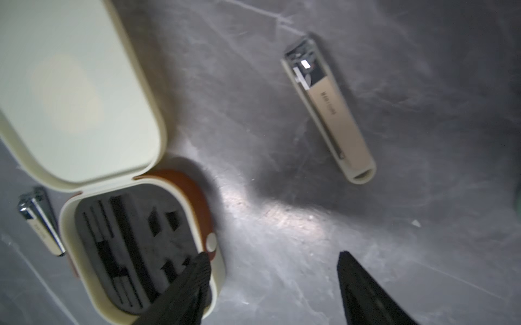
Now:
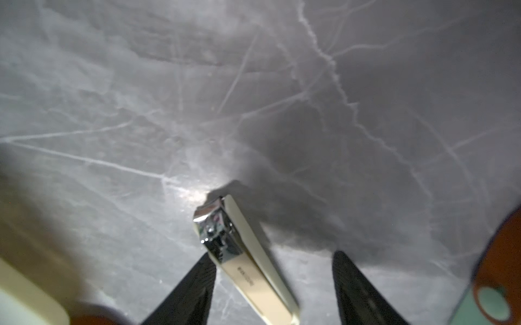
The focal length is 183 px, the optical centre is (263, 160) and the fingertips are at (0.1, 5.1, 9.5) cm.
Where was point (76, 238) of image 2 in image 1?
[183, 78]
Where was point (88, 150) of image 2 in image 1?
out of view
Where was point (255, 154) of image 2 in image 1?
out of view
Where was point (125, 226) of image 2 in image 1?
[231, 67]
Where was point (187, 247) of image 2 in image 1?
[283, 93]
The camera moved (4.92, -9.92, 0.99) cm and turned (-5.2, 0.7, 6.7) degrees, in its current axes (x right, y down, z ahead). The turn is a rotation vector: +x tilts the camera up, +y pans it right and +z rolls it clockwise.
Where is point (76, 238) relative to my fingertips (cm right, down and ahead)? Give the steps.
In image 1: (183, 78)
Lens distortion: small
Corrected for the turn = (183, 78) rotated by (5.2, -0.7, -6.7) degrees = (166, 67)
Parallax in y = 67 - 238 = -171 px
Pixels from centre = 67 - 160 = -93 px
Depth = (focal length × move down - pixels from centre × move ahead) / parallax = (183 × (-9.92) - (-93) × 0.99) / (-171) = (-1815.36 - (-92.07)) / (-171) = -1723.29 / (-171) = 10.1 cm
Right of the camera ≈ -10.3 cm
Down from the camera ≈ 4.0 cm
From the fingertips = (right, down, depth) - fingertips = (-10.3, 4.0, 10.1) - (0.1, 5.1, 9.5) = (-10.4, -1.1, 0.6) cm
If I closed now, would that point be between the fingertips? no
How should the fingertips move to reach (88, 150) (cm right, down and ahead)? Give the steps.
In image 1: out of view, so can't triangulate
Depth ≈ 9.2 cm
Right of the camera = (x - centre x) × depth / focal length = (88 - 263) × 9.2 / 183 = -8.8 cm
Down from the camera = (y - centre y) × depth / focal length = (150 - 160) × 9.2 / 183 = -0.5 cm
From the fingertips = (right, down, depth) - fingertips = (-8.8, -0.5, 9.2) - (0.1, 5.1, 9.5) = (-8.9, -5.6, -0.3) cm
If I closed now, would that point be between the fingertips? no
